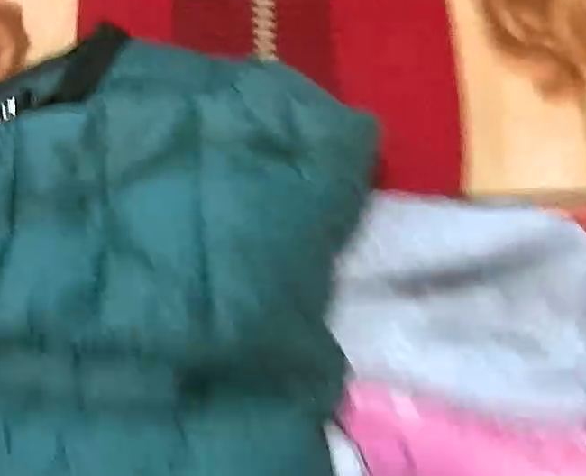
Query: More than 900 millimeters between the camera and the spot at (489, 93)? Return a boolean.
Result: false
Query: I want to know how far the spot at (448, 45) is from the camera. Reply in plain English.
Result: The spot at (448, 45) has a depth from the camera of 380 millimeters.
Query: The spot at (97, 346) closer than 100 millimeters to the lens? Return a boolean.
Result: false
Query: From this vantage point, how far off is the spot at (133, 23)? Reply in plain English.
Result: The scene depth at the spot at (133, 23) is 389 millimeters.
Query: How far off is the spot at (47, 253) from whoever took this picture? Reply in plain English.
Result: The spot at (47, 253) appears at a camera distance of 247 millimeters.
